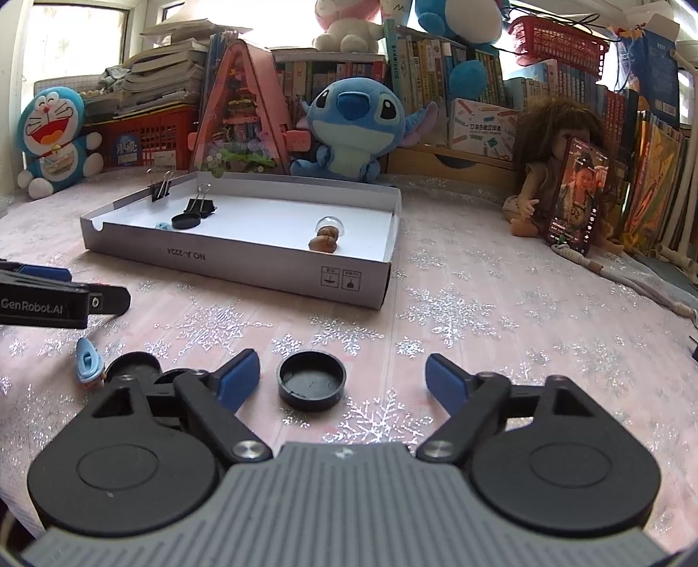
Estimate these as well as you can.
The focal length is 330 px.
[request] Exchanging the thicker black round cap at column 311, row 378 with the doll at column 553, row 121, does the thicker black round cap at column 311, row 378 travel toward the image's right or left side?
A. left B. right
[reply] B
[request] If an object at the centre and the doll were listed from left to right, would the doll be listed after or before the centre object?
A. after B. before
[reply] A
